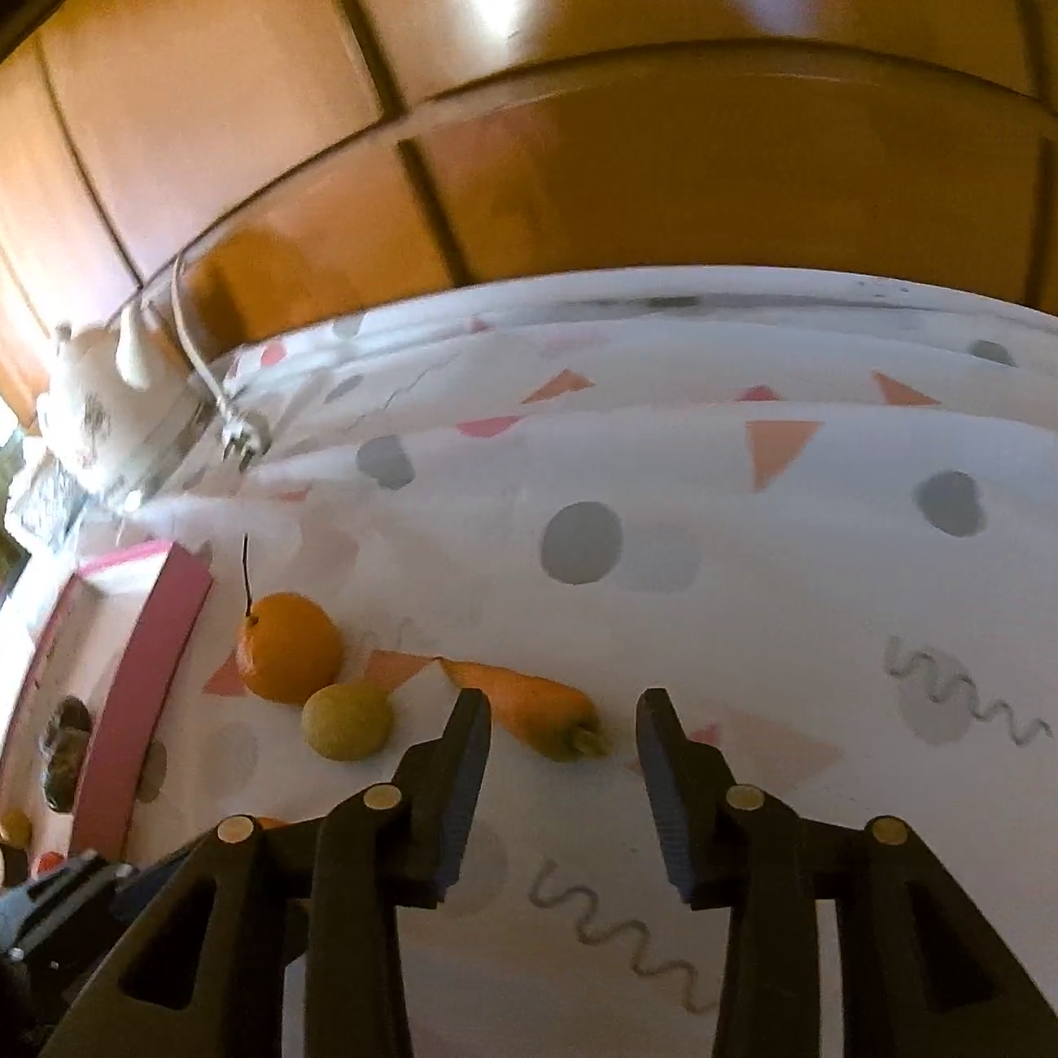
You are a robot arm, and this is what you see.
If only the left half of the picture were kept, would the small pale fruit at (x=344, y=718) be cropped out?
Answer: No
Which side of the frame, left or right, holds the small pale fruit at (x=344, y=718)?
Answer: Left
